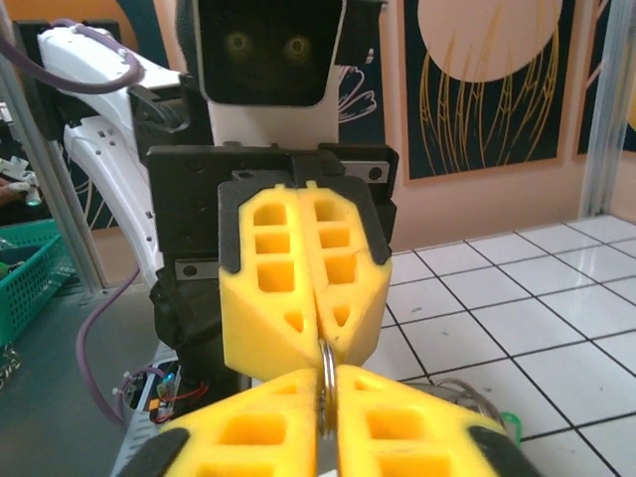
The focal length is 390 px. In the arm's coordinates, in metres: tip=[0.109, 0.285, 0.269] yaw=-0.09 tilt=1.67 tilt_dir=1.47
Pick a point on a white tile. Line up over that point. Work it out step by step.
White tile: at (588, 387)
Where the gripper would land: (326, 387)
Error right in the picture ≈ 0.249 m
Error up in the picture ≈ 0.243 m
Picture right, in the arm's axes = (cos(yaw), sin(yaw)) = (cos(-0.09), sin(-0.09)) = (0.996, -0.090)
Picture up, in the arm's axes = (-sin(yaw), cos(yaw)) = (0.090, 0.996)
Move = error right × picture right + error up × picture up = 0.249 × (0.996, -0.090) + 0.243 × (0.090, 0.996) = (0.270, 0.220) m
New position = tip + move = (0.109, 0.285) + (0.270, 0.220) = (0.379, 0.505) m
Distance to move = √(0.270² + 0.220²) = 0.348 m
Lined up before the move (within 0.02 m)? 0.348 ≥ 0.02, so no
